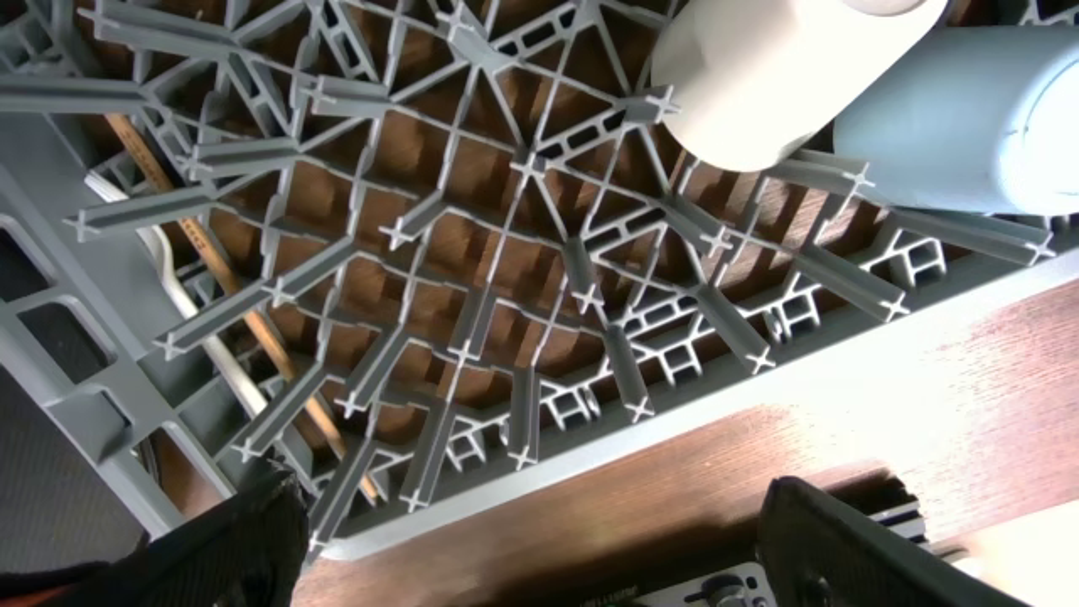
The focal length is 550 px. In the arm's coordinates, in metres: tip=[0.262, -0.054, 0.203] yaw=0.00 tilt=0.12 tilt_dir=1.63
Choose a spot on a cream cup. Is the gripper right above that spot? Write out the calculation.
Cream cup: pixel (776, 68)
Where the gripper would land: (539, 249)
Gap right in the image: about 0.077 m
Gap up in the image: about 0.082 m
Image right, in the arm's axes = (cos(yaw), sin(yaw)) = (cos(0.00), sin(0.00)) = (1.000, 0.000)
Image up, in the arm's axes = (-sin(yaw), cos(yaw)) = (0.000, 1.000)
Move = gap right * image right + gap up * image up = 0.077 * (1.000, 0.000) + 0.082 * (0.000, 1.000) = (0.077, 0.082) m
New position = tip + move = (0.262, -0.054) + (0.077, 0.082) = (0.339, 0.028) m
Distance to move = sqrt(0.077^2 + 0.082^2) = 0.112 m
Lined up (within 0.02 m)? 0.112 >= 0.02, so no
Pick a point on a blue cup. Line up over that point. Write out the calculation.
Blue cup: pixel (961, 117)
Where the gripper would land: (539, 249)
Gap right in the image: about 0.150 m
Gap up in the image: about 0.068 m
Image right, in the arm's axes = (cos(yaw), sin(yaw)) = (cos(0.00), sin(0.00)) = (1.000, 0.000)
Image up, in the arm's axes = (-sin(yaw), cos(yaw)) = (0.000, 1.000)
Move = gap right * image right + gap up * image up = 0.150 * (1.000, 0.000) + 0.068 * (0.000, 1.000) = (0.150, 0.068) m
New position = tip + move = (0.262, -0.054) + (0.150, 0.068) = (0.412, 0.014) m
Distance to move = sqrt(0.150^2 + 0.068^2) = 0.165 m
Lined up to begin with (within 0.02 m)? 0.165 >= 0.02, so no
